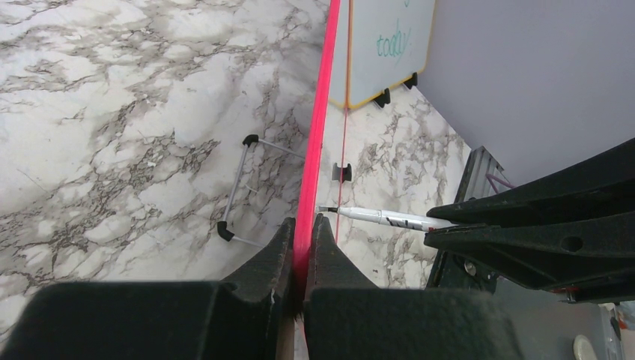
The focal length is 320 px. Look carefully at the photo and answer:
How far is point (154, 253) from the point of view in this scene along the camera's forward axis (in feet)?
1.05

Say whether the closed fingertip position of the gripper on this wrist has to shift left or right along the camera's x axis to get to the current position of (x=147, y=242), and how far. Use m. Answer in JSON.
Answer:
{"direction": "left", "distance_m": 0.166}

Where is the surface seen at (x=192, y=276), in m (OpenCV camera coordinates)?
(-0.132, 0.095, 0.332)

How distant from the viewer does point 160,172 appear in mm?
359

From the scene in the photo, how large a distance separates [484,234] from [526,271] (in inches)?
1.86

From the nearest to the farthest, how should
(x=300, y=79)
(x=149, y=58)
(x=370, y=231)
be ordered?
(x=149, y=58)
(x=370, y=231)
(x=300, y=79)

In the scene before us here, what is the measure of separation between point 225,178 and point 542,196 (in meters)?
0.33

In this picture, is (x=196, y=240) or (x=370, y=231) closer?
(x=196, y=240)

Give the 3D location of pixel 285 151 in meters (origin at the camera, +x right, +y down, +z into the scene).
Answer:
(-0.051, -0.047, 0.474)

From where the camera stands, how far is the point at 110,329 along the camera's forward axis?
0.106 feet

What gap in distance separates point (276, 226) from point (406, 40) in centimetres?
49.3

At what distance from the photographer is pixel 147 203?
33.8cm

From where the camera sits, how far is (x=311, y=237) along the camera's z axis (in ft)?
0.39

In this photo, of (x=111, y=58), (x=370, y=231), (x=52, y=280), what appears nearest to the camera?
(x=52, y=280)

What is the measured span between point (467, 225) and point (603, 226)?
0.07m

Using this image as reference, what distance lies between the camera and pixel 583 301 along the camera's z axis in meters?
0.19

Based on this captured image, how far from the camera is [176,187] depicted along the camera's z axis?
0.36 m

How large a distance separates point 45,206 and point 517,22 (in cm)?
85.0

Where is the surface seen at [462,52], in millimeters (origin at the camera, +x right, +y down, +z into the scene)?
(334, -310, 758)

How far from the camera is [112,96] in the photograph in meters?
0.37

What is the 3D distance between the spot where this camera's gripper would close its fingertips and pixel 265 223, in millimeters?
266

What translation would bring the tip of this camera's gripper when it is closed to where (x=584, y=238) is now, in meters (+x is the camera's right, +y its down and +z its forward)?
(0.140, 0.009, 0.012)

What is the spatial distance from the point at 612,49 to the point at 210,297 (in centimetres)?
87.9

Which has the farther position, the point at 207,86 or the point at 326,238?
the point at 207,86

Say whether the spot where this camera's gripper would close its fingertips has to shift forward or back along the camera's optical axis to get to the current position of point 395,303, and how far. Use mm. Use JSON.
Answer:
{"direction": "back", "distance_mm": 115}

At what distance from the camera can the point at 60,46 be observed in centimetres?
35.7

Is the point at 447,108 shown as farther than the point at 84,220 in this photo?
Yes
